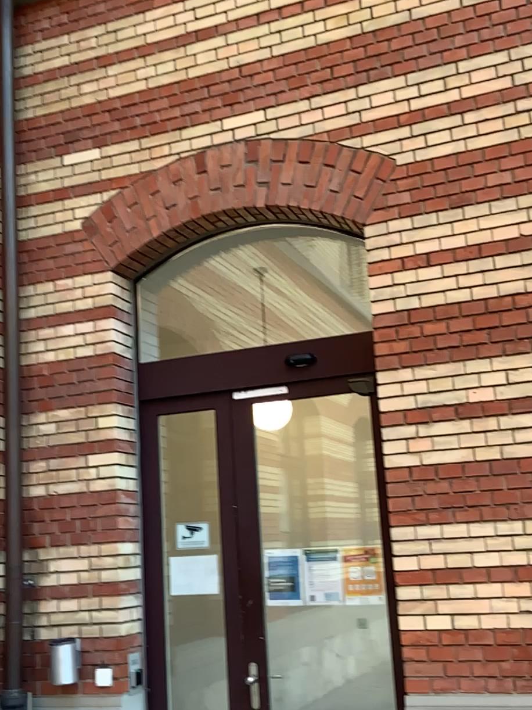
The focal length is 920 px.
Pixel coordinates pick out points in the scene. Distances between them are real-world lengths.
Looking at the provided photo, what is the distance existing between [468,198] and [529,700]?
2391 millimetres

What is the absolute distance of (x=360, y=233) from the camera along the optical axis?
4.88 metres

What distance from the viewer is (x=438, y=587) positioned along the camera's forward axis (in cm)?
440

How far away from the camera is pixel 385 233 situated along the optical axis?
4797 millimetres

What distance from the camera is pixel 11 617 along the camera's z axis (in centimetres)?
482

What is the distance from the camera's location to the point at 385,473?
4.59 metres

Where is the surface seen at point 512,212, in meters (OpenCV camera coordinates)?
(1.21, -0.70, 4.59)

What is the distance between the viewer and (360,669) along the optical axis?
4.86 meters

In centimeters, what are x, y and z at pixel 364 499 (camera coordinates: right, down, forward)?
(53, 78, 495)

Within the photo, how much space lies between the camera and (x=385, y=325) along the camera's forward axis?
473cm

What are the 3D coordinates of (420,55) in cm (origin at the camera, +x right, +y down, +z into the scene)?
(82, -159, 495)

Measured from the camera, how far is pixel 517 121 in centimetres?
465

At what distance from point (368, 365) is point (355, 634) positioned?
143cm

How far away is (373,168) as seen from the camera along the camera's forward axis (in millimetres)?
4878
